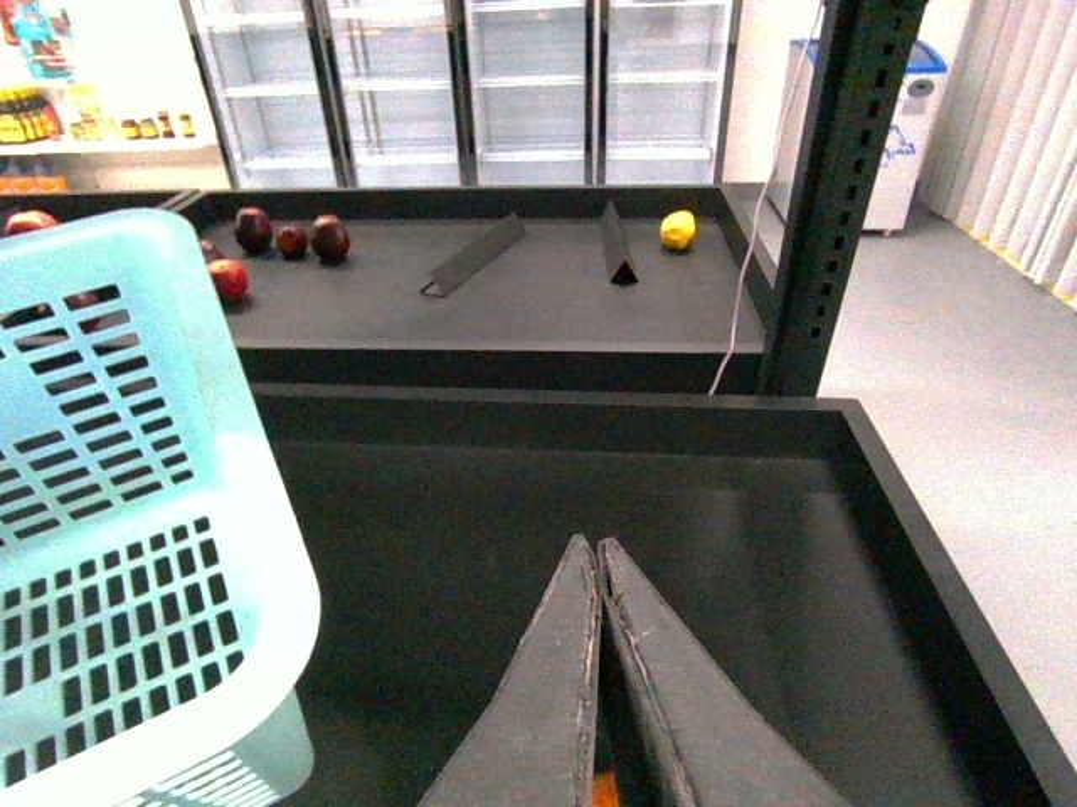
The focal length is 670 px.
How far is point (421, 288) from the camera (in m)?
1.178
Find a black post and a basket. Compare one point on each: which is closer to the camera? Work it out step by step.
Black post: pixel (869, 34), depth ≈ 55.8 cm
Basket: pixel (159, 589), depth ≈ 38.1 cm
Depths: 38.1 < 55.8
Closer: basket
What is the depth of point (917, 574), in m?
0.566
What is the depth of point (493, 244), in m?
1.328
